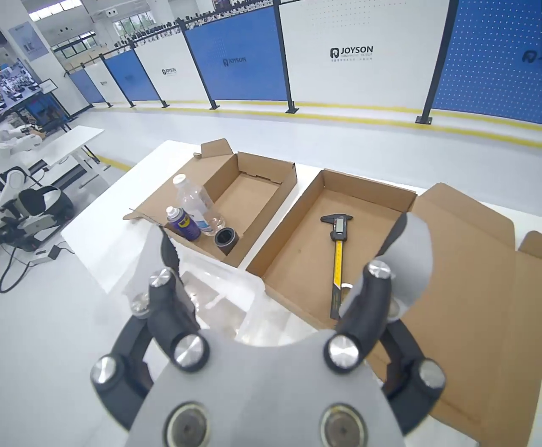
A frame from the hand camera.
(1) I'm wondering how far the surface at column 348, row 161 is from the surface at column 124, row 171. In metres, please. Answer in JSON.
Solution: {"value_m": 2.854}
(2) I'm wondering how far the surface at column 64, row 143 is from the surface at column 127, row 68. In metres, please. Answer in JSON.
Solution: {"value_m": 2.860}
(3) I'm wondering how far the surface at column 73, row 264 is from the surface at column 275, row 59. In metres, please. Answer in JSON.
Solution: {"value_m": 2.994}
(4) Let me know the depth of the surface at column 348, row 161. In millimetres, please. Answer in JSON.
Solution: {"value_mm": 1810}
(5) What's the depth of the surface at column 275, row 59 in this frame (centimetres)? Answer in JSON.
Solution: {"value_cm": 228.7}
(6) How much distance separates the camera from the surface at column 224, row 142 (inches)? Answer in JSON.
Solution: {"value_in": 25.8}
